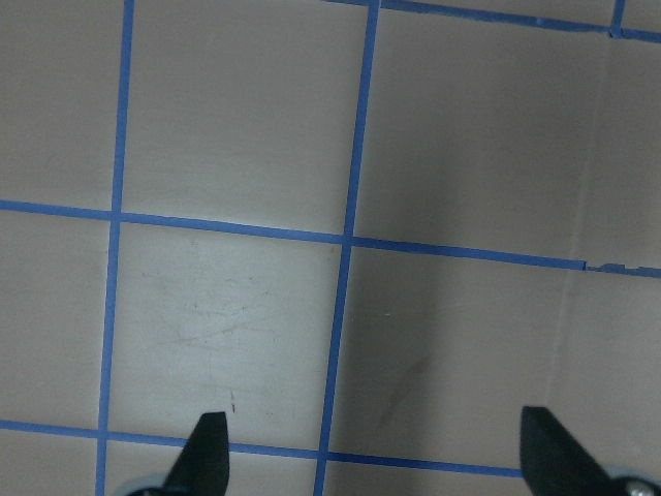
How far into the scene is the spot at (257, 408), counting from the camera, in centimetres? 51.6 centimetres
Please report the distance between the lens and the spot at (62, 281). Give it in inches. 19.5 inches
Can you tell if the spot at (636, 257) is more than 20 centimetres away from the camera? yep
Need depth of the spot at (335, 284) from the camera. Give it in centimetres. 50.2 centimetres
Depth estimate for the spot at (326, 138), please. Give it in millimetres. 485 millimetres
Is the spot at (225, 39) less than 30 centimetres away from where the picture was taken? nope
